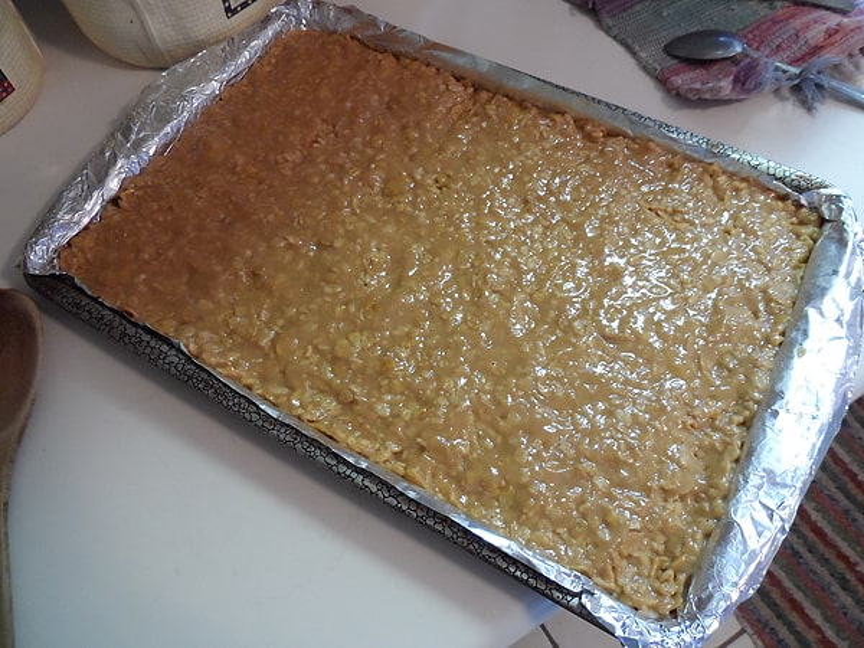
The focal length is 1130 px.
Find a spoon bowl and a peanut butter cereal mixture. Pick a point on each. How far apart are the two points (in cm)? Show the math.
Spoon bowl: at (706, 45), depth ≈ 76.7 cm
Peanut butter cereal mixture: at (470, 297), depth ≈ 65.7 cm
Gap across the image ≈ 24.0 cm
Depth gap = 76.7 - 65.7 = 11.0 cm
Straight-line distance = sqrt(gap across the image^2 + depth gap^2) = sqrt(24.0^2 + 11.0^2) = 26.4 cm
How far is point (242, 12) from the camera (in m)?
0.751
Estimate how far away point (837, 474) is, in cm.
96.4
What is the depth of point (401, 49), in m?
0.747
